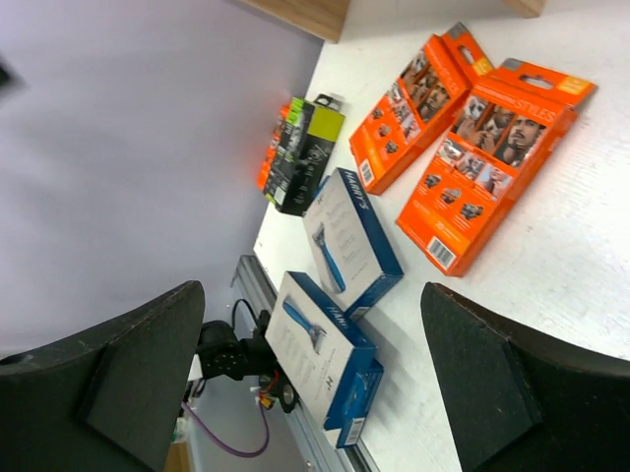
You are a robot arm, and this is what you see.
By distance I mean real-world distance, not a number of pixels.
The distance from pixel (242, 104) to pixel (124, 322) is 71 cm.
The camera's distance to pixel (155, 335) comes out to 10 cm.
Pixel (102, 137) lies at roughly 68 cm from the camera.
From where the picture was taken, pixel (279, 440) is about 64 cm away.
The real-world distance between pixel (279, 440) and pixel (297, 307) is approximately 28 cm.
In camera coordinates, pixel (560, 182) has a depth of 32 cm.
